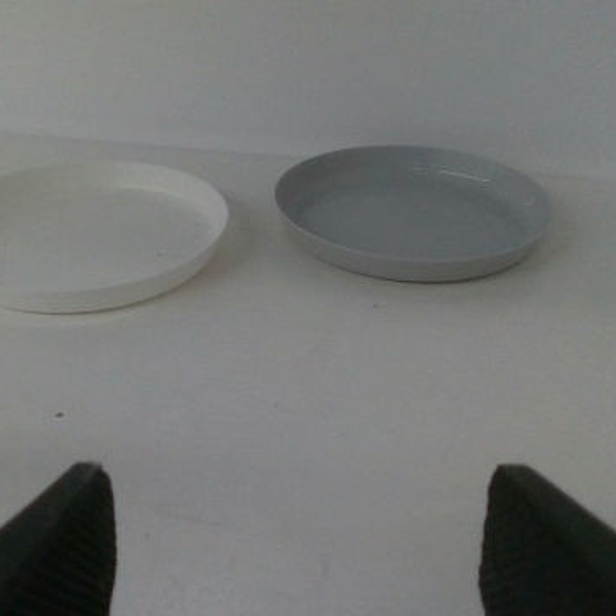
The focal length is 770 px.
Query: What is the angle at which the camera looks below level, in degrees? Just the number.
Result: 33
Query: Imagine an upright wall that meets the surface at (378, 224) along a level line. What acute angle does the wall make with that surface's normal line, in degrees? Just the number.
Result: 0
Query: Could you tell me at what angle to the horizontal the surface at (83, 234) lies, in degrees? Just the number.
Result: 1
